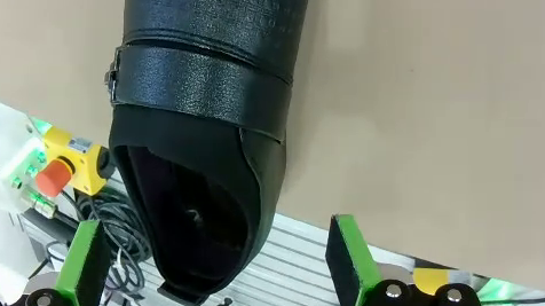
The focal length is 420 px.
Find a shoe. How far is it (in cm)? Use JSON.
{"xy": [212, 20], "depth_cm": 13.9}
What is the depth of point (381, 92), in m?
0.20
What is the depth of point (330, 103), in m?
0.22
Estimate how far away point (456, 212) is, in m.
0.22
